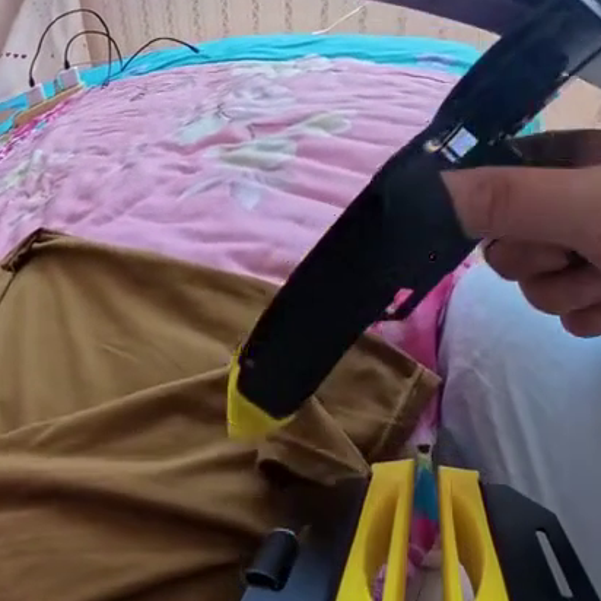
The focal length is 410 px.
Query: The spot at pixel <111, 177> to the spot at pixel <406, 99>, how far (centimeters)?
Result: 33.5
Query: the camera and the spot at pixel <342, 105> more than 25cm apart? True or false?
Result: true
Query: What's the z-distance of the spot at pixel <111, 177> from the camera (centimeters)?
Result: 44.3
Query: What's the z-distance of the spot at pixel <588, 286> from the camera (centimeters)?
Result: 11.9
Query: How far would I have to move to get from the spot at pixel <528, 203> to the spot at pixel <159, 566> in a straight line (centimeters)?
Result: 19.7
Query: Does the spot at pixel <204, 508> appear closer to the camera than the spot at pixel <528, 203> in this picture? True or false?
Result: false
